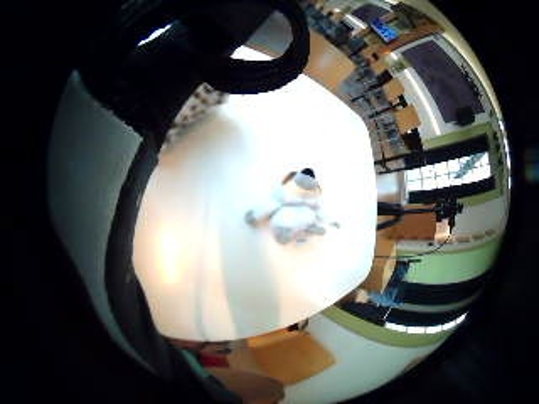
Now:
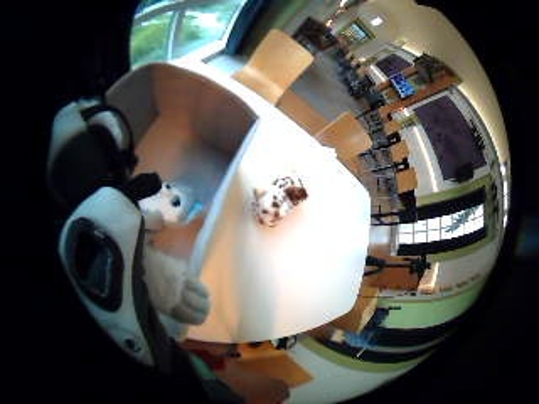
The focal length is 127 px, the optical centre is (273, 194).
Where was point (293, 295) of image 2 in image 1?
[245, 273]
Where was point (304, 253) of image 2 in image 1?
[246, 193]
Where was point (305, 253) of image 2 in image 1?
[250, 192]
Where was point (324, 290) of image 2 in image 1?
[312, 258]
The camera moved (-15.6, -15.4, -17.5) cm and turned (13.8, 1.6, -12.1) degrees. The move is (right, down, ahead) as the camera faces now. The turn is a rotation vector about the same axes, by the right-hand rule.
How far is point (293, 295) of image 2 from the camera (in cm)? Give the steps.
In image 1: (245, 273)
Lens distortion: too large to triangulate
Depth by eye ~ 34.0 cm
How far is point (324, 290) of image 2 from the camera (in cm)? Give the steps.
In image 1: (312, 258)
Lens distortion: too large to triangulate
Depth by eye ~ 40.5 cm
